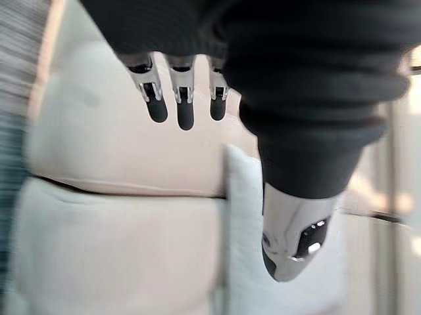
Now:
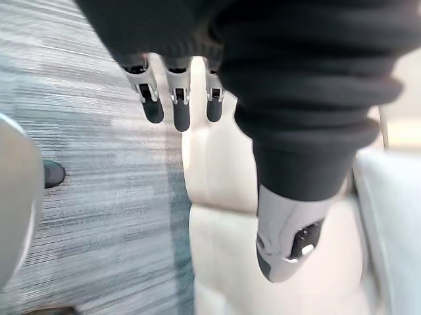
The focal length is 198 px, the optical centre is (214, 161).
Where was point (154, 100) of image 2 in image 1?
on the gripper
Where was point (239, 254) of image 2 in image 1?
[38, 243]
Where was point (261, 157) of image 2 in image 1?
on the gripper
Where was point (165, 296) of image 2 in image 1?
out of view
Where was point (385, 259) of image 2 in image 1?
[231, 271]
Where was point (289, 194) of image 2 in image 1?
on the gripper
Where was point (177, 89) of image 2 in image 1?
on the gripper
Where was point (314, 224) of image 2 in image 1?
on the gripper
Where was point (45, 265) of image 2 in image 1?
out of view
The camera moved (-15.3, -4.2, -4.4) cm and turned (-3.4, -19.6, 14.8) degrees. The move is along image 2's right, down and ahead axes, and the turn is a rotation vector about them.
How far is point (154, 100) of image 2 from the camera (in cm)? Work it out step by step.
Same point in image 1: it moves with the camera, so can't triangulate
Depth ≈ 15.6 cm
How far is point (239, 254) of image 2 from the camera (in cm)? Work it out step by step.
Same point in image 1: (38, 243)
Lens distortion: small
Corrected for the turn = (38, 243) rotated by (3.4, 19.6, -14.8) degrees = (154, 242)
Shift in x = 154 - 239 = -85 px
Pixels from centre = 154 - 214 = -60 px
Depth = (focal length · move right - pixels from centre · move ahead) / shift = (198 · (-15.3) - (-60) · (-4.4)) / (-85) = (-3029.4 - 264) / (-85) = -3293.4 / (-85) = 38.7 cm
